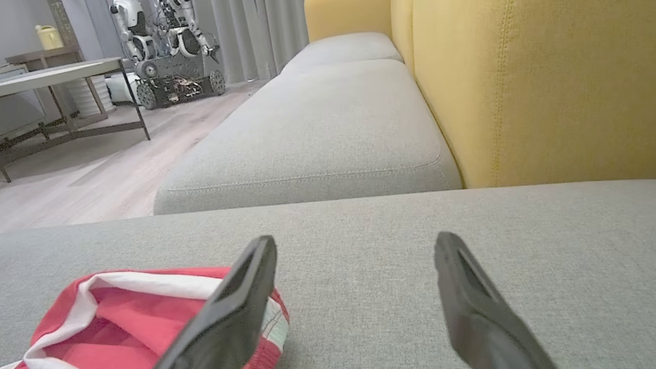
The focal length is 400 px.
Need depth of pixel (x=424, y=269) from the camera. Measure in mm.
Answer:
Around 323mm
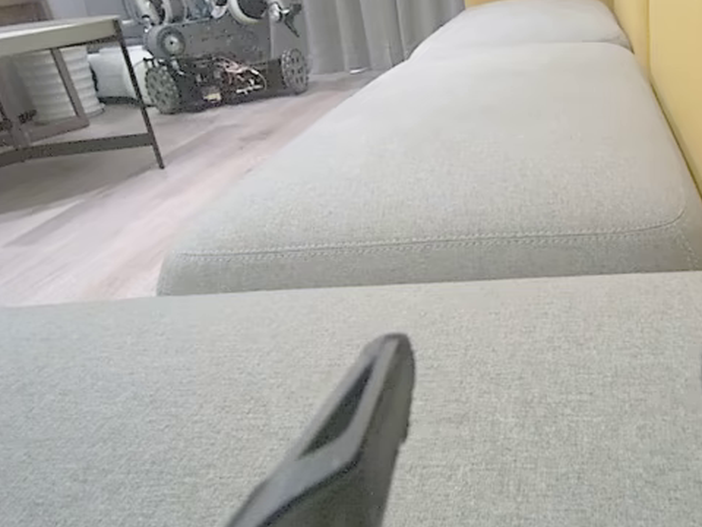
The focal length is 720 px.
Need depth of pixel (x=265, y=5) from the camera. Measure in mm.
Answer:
Around 3532mm
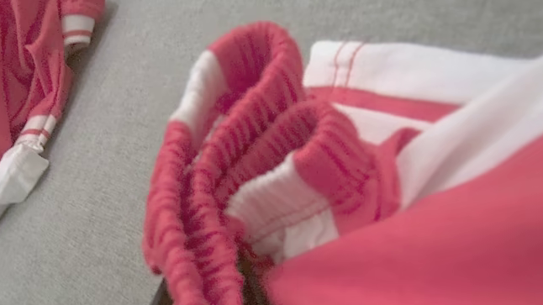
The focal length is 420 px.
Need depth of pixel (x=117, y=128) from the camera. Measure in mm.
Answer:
Around 222mm
